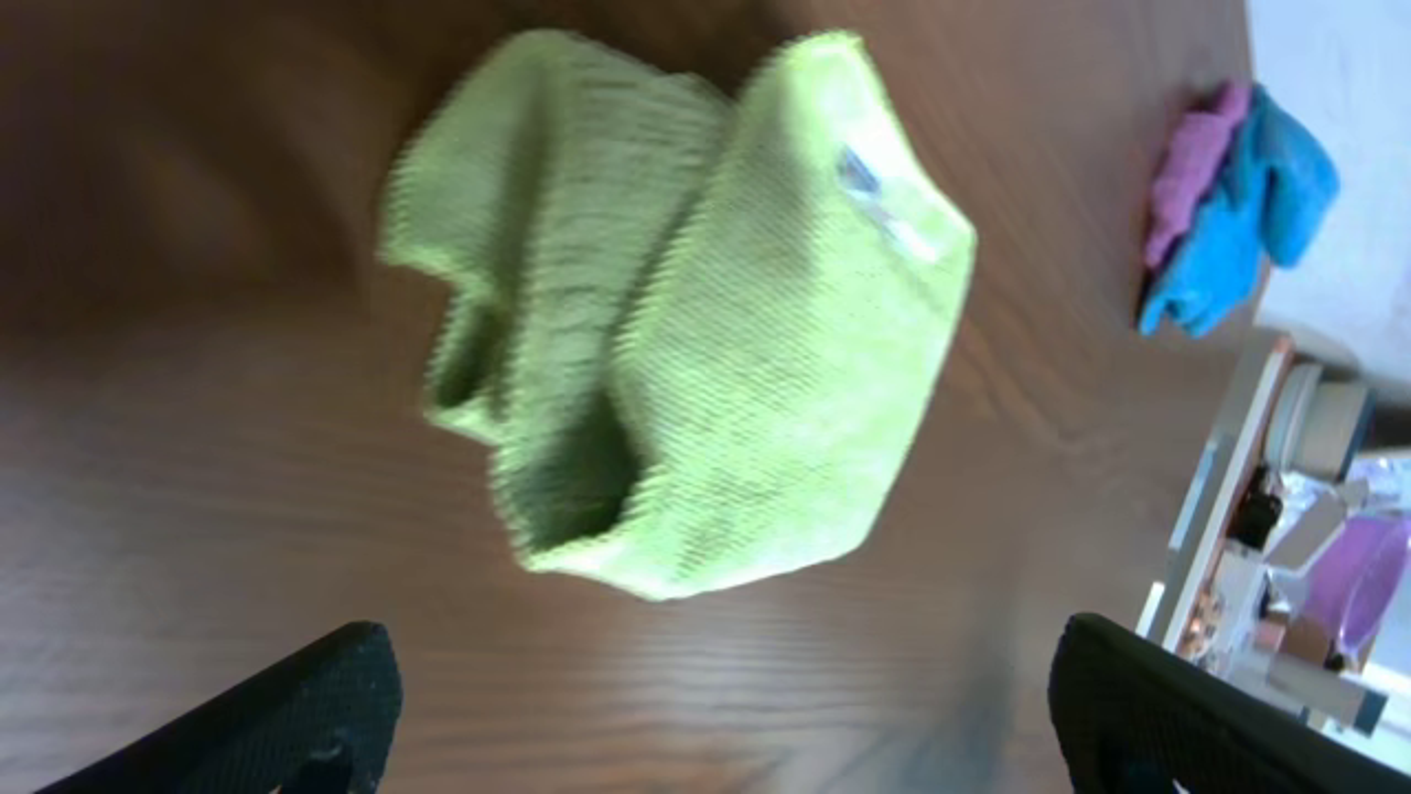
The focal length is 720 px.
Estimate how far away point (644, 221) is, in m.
0.138
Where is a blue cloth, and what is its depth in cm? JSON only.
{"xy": [1271, 197], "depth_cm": 46.3}
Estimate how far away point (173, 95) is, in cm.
11.1
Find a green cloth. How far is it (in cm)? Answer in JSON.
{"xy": [697, 250], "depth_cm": 14.4}
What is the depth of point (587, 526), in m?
0.140
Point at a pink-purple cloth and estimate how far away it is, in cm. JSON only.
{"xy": [1202, 133], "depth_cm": 45.5}
